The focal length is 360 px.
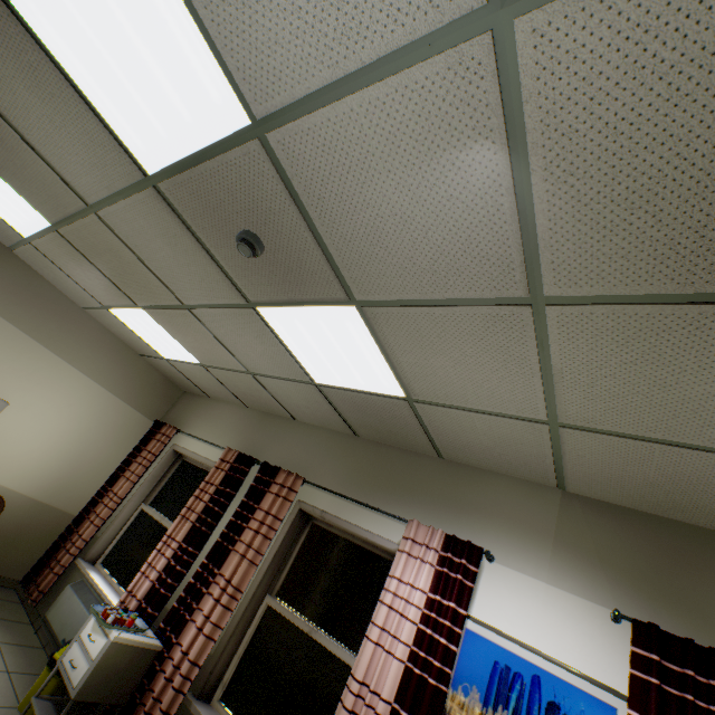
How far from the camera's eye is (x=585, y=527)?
2.61m

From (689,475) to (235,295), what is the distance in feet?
10.2

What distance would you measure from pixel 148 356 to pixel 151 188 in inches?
161

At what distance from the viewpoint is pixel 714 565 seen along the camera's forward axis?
2211 mm

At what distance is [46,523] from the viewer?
16.3 ft

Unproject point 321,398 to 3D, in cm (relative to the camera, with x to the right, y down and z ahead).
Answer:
(-37, 41, 362)

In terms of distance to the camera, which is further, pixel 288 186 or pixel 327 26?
pixel 288 186

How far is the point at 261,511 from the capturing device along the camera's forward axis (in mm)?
3766

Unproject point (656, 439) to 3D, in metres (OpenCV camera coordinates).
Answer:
(1.60, 0.44, 1.92)

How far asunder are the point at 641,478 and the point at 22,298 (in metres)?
6.69

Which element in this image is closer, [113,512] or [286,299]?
[286,299]

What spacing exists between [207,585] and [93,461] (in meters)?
3.26

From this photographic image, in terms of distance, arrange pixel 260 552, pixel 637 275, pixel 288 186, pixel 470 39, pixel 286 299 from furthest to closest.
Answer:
pixel 260 552 > pixel 286 299 > pixel 288 186 > pixel 637 275 > pixel 470 39

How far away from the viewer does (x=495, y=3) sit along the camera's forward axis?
3.05 ft

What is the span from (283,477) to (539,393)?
111 inches

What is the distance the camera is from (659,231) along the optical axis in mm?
1150

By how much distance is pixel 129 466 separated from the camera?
523 cm

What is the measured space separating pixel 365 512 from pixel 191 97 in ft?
10.8

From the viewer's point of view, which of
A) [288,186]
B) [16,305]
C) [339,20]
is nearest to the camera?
[339,20]

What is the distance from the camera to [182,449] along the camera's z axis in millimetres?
5219

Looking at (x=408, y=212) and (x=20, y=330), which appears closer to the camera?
(x=408, y=212)

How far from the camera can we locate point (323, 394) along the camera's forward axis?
11.6ft

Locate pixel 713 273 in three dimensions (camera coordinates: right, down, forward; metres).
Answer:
(1.17, -0.28, 1.17)
